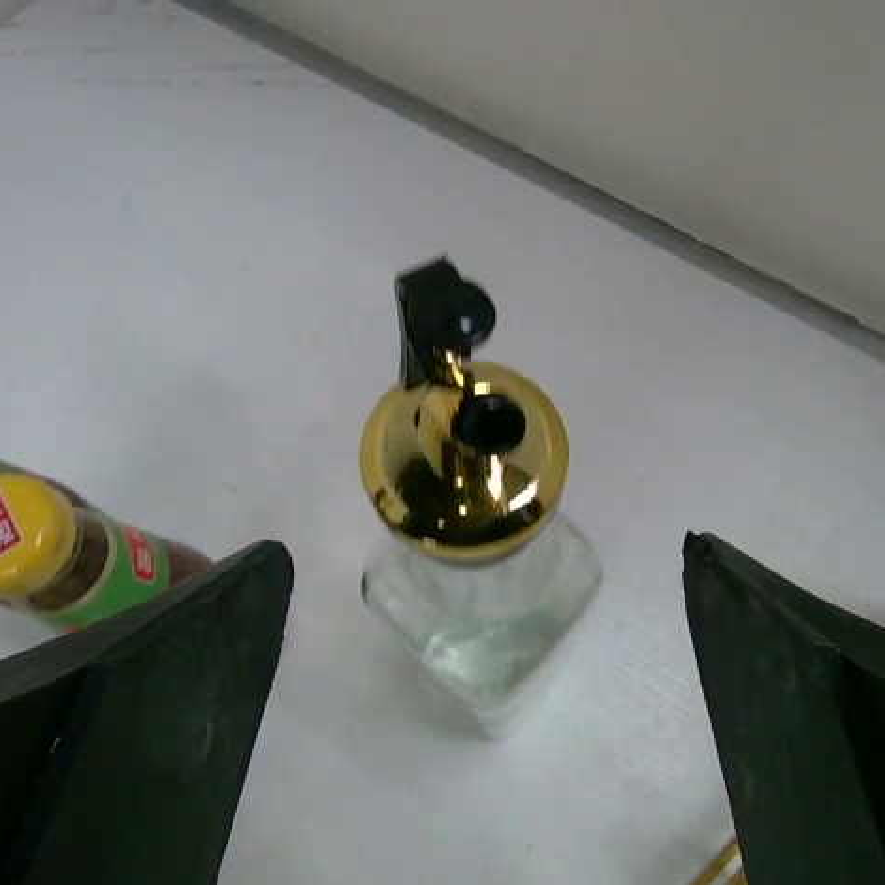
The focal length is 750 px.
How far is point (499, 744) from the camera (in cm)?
34.9
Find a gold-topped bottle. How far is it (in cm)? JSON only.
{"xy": [498, 612], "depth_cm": 18.0}
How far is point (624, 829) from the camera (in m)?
0.34
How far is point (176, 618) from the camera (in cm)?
10.1
